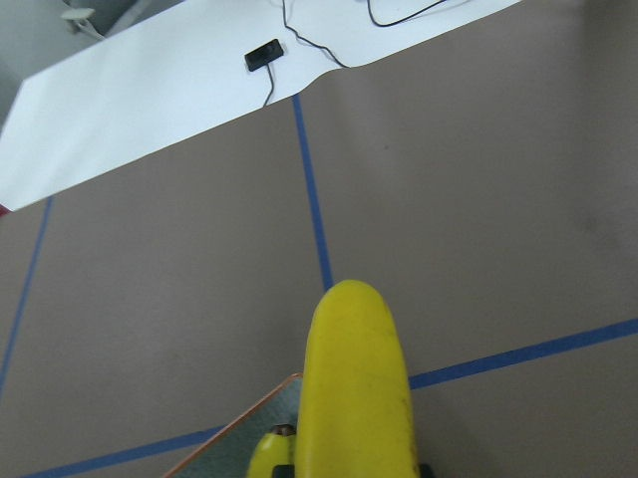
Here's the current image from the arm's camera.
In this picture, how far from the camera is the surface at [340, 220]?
about 46.6 cm
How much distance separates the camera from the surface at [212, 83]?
about 90.5 cm
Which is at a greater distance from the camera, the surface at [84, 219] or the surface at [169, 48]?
the surface at [169, 48]
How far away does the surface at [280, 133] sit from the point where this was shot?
about 57.3 cm
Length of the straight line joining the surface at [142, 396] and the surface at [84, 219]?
about 30.1 cm
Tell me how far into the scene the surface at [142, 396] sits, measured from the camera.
about 44.2 cm
